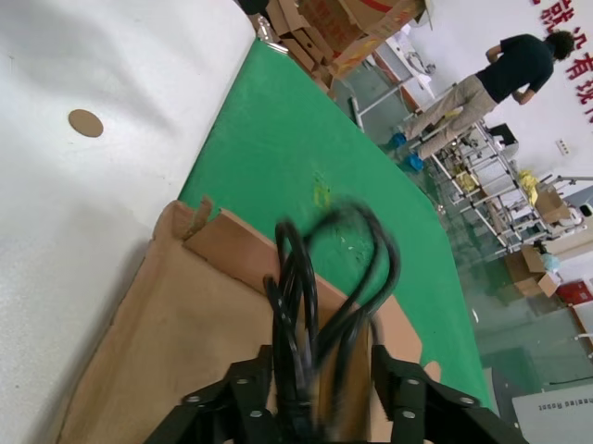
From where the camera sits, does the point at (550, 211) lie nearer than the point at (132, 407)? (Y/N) N
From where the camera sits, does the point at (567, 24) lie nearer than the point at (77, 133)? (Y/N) N
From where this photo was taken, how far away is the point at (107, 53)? 33.9cm
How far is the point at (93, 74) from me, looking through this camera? 31.5cm
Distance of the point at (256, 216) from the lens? 38.1cm
